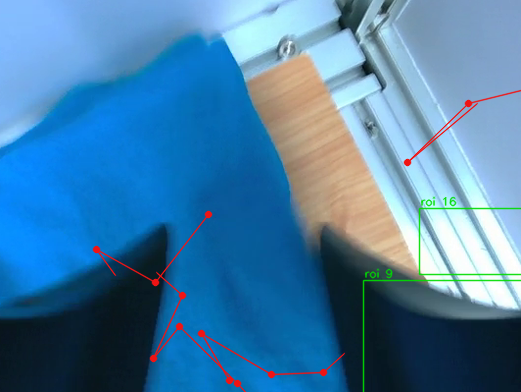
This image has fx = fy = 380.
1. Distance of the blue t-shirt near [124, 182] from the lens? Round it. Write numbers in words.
Eighteen centimetres
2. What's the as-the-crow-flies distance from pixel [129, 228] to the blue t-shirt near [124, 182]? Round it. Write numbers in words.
Two centimetres
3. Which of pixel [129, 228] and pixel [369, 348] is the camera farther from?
Pixel [129, 228]
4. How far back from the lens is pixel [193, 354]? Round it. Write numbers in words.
Seventeen centimetres
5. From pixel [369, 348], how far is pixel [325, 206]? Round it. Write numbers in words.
Ten centimetres
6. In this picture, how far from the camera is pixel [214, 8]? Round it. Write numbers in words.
Eighteen centimetres
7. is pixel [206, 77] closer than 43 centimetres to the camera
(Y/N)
Y
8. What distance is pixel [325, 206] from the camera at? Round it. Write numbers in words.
Nineteen centimetres
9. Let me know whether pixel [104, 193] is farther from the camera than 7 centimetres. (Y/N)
Y
